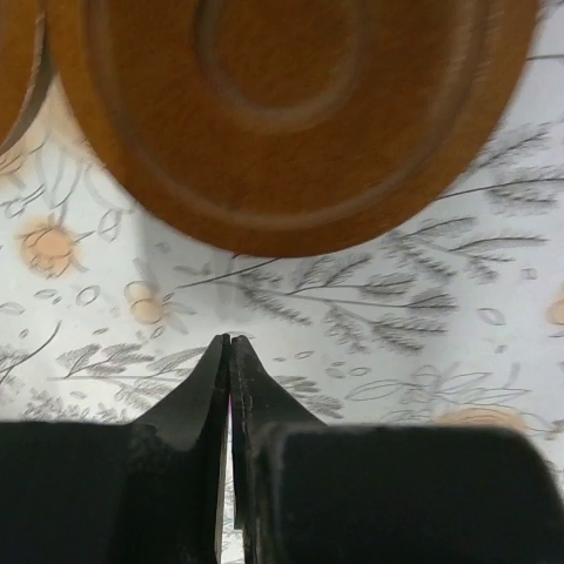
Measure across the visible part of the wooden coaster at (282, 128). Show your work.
Actual size ≈ 10.1 cm
Edges: (82, 128), (492, 128)
Size in pixels = 492 − 82 = 410 px
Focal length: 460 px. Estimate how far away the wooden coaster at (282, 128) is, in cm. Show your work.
Distance = focal length × actual size ÷ size in pixels = 460 × 10.1 ÷ 410 = 11.3 cm
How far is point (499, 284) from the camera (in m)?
0.143
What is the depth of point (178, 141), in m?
0.117
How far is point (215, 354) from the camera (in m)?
0.122
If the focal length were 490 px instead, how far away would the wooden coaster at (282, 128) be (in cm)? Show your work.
Distance = focal length × actual size ÷ size in pixels = 490 × 10.1 ÷ 410 = 12.1 cm
